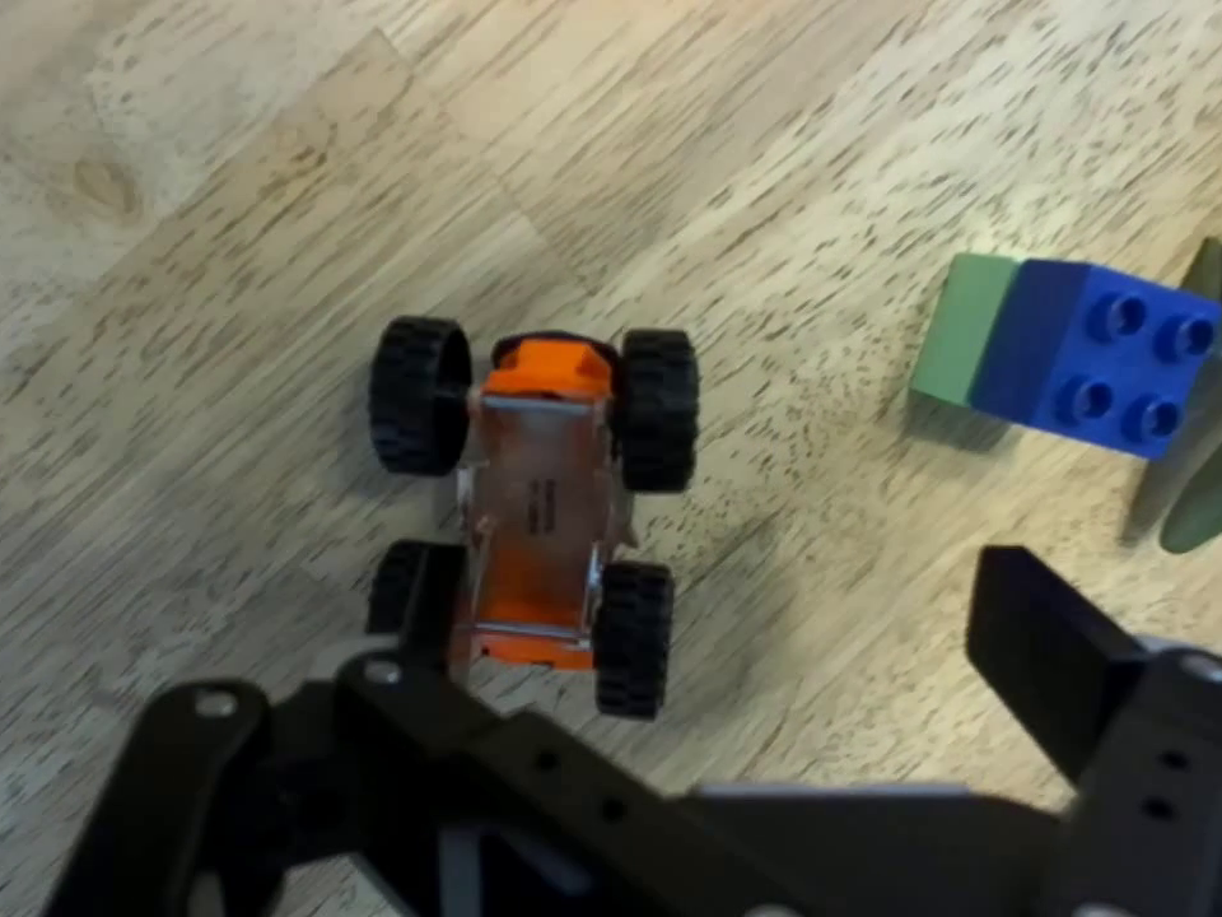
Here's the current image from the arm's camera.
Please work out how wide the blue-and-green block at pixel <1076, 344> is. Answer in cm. 3.1 centimetres.
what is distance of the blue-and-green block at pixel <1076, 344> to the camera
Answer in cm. 17.2 centimetres.
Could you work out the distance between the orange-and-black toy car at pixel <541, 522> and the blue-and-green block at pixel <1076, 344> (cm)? 10.4 centimetres.
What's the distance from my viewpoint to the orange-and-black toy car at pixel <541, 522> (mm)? 165 millimetres.
